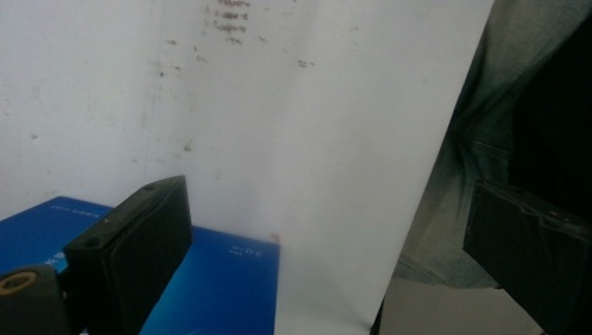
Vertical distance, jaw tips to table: 8.0 inches.
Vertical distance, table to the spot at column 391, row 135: 0.0 inches.
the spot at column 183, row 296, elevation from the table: 4.3 inches.
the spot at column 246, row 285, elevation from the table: 3.2 inches.
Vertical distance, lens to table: 12.2 inches.
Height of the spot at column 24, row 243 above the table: 3.5 inches.
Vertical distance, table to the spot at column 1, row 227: 2.9 inches.
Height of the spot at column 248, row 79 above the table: 0.0 inches.
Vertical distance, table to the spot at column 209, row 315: 4.8 inches.
